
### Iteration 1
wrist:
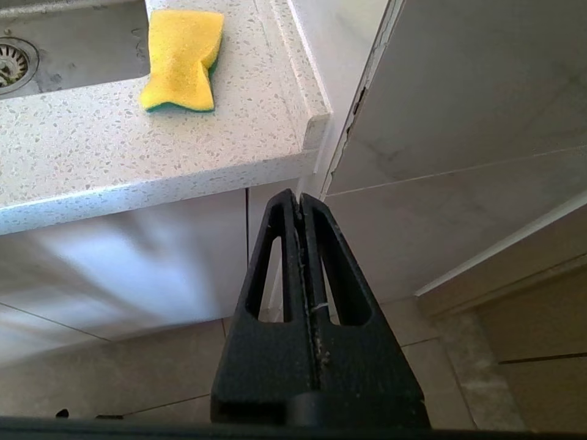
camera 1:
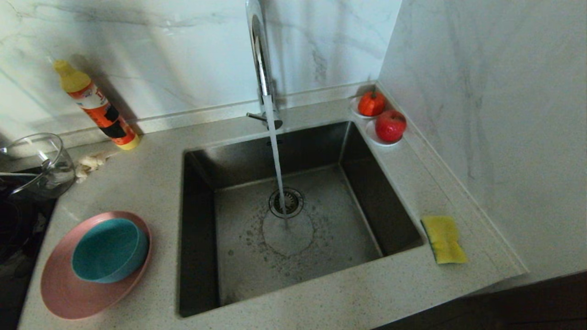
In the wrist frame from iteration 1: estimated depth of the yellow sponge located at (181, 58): 32.0cm

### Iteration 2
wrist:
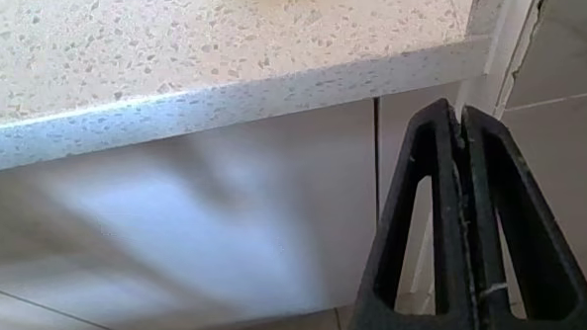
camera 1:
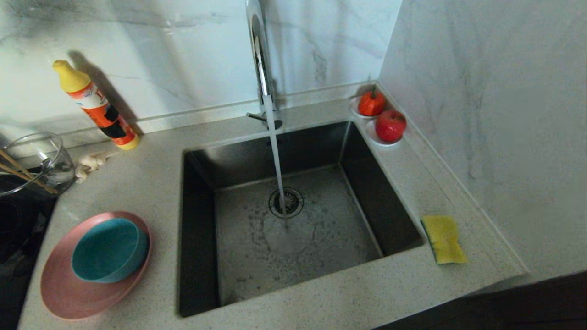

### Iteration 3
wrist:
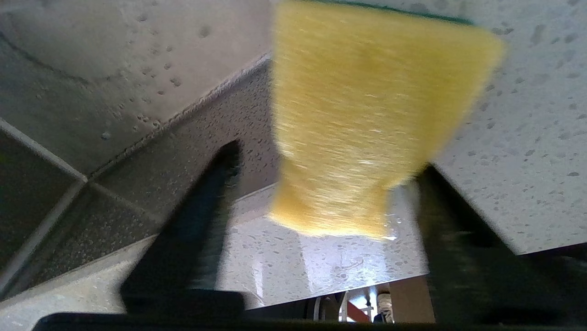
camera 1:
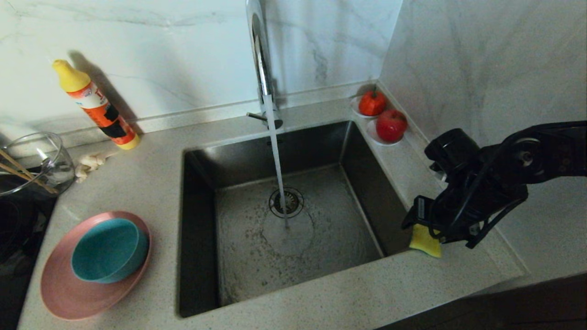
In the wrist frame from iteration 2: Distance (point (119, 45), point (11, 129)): 6.3cm
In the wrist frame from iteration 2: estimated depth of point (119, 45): 32.7cm
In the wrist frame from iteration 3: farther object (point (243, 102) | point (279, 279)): Point (243, 102)
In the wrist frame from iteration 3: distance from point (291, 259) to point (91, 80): 35.5cm
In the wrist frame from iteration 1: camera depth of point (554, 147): 41.9cm
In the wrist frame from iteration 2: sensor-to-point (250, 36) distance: 31.9cm
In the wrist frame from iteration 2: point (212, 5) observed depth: 32.8cm
